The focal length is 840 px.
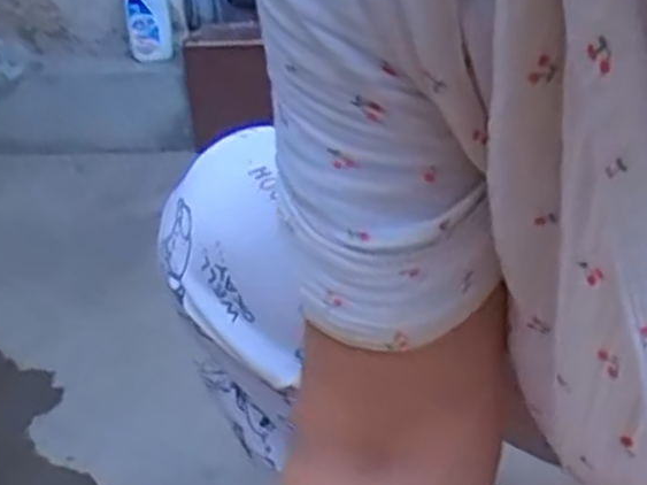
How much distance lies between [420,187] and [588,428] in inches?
3.72

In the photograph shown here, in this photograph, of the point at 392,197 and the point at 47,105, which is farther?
the point at 47,105

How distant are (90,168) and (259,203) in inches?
49.13

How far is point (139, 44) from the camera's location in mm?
1603

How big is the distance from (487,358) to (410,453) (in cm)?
4.7

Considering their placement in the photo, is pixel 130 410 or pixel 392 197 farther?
pixel 130 410

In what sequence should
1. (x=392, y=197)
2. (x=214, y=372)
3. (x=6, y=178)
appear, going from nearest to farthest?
(x=392, y=197) < (x=214, y=372) < (x=6, y=178)

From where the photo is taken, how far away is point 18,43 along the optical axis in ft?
5.42

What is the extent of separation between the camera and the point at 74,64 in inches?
66.10

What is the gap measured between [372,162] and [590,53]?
3.48 inches

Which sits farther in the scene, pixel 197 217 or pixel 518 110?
pixel 197 217

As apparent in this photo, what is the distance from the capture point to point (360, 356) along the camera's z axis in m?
0.33

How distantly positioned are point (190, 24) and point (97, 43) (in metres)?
0.23

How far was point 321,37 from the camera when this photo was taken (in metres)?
0.25

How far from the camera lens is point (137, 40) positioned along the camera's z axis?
159.3 centimetres

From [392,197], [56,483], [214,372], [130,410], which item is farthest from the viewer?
[130,410]

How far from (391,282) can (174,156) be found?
134.9cm

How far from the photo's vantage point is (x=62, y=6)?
1.69m

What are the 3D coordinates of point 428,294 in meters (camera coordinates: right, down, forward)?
(0.035, 0.018, 0.288)

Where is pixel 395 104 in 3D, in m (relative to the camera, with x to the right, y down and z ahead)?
(0.022, -0.042, 0.257)

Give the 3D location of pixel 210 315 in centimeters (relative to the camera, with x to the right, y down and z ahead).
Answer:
(-5.7, 3.7, 42.6)

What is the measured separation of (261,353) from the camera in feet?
1.40

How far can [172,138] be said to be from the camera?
64.06 inches
